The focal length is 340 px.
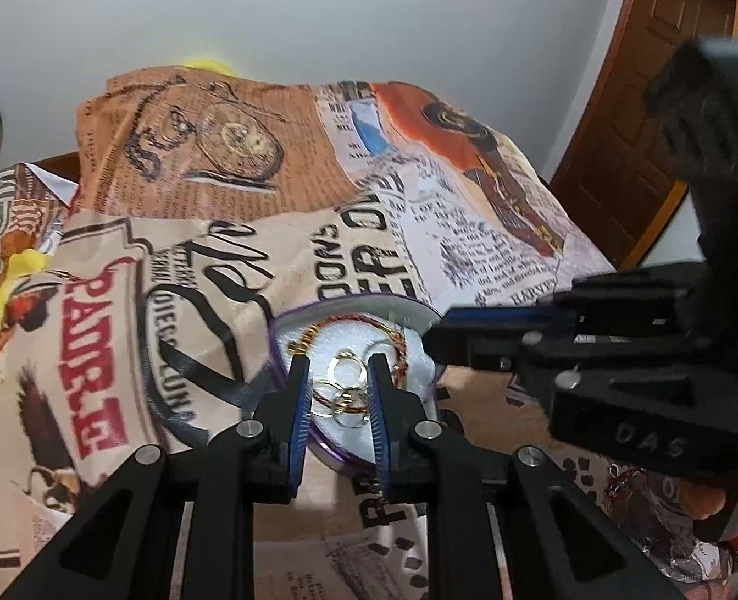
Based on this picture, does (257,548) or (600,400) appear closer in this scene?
(600,400)

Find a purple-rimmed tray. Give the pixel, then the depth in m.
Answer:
[277,336], 0.167 m

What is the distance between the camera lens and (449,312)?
14.4 centimetres

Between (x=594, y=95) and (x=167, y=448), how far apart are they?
7.656ft

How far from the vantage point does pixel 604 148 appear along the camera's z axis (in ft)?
4.848

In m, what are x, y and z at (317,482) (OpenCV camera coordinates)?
(-0.024, 0.092, 0.151)

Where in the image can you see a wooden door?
(633, 119)

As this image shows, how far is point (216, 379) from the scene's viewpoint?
0.536 ft

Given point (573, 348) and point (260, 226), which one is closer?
point (573, 348)

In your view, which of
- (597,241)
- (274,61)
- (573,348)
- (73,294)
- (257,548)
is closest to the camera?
(573,348)

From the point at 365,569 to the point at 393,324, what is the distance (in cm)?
13.6

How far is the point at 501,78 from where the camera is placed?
133.4 cm

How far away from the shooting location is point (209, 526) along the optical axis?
48 mm

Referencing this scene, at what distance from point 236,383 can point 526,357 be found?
14.2 centimetres

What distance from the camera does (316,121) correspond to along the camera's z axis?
1.756 ft

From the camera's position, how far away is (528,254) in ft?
0.911

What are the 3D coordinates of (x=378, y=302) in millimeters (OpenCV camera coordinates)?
(6, 1, 197)

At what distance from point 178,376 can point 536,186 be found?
58.9cm

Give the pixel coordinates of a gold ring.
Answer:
(348, 410)

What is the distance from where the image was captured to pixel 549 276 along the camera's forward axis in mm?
253
